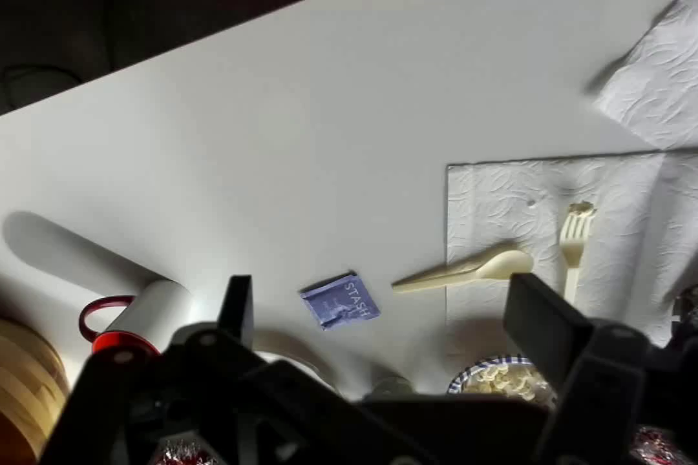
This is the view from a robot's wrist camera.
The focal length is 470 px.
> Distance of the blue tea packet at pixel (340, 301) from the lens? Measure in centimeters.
55.9 cm
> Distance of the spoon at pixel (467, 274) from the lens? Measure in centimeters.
50.1 cm
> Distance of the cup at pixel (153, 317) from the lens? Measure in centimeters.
53.5 cm
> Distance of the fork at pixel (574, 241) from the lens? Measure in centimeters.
46.1 cm
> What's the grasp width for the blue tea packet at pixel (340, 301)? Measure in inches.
2.9 in
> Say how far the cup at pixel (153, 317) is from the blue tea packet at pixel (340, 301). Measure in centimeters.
21.6 cm
